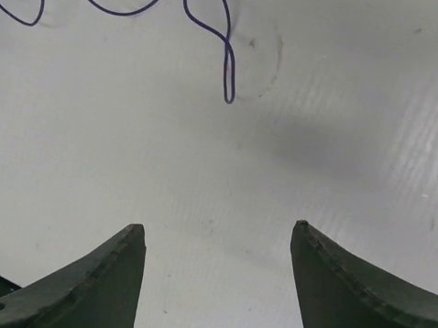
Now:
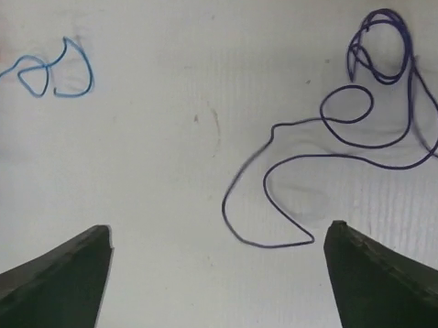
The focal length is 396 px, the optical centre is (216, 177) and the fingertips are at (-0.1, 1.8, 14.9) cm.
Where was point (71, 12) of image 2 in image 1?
out of view
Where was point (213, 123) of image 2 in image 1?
[274, 54]
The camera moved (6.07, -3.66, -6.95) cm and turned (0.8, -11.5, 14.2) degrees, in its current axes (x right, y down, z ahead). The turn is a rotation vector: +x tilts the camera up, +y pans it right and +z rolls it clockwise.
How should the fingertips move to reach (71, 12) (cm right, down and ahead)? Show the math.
Match in image 1: out of view, so can't triangulate
Depth ≈ 31.4 cm
Right of the camera = (x - centre x) * depth / focal length = (71 - 216) * 31.4 / 396 = -11.5 cm
Down from the camera = (y - centre y) * depth / focal length = (12 - 177) * 31.4 / 396 = -13.1 cm
From the fingertips = (right, down, depth) - fingertips = (-11.5, -13.1, 31.4) - (-0.1, 1.8, 14.9) = (-11.4, -14.9, 16.5) cm
If I closed now, would that point be between the fingertips? no
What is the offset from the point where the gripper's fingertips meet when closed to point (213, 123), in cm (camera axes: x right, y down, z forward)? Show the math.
Match in image 1: (274, 54)
Lens distortion: small
With the camera's turn undone = (274, 54) rotated by (-0.8, 11.5, -14.2) degrees = (324, 34)
Disparity in x = 324 - 213 = 111 px
Pixels from centre = 324 - 216 = 108 px
Depth = (focal length * move right - pixels from centre * move ahead) / disparity = (396 * 6.07 - 108 * (-6.95)) / 111 = (2403.72 - (-750.6)) / 111 = 3154.32 / 111 = 28.4 cm
Right of the camera = (x - centre x) * depth / focal length = (213 - 216) * 28.4 / 396 = -0.2 cm
Down from the camera = (y - centre y) * depth / focal length = (123 - 177) * 28.4 / 396 = -3.9 cm
From the fingertips = (right, down, depth) - fingertips = (-0.2, -3.9, 28.4) - (-0.1, 1.8, 14.9) = (-0.1, -5.7, 13.5) cm
If I closed now, would that point be between the fingertips? no
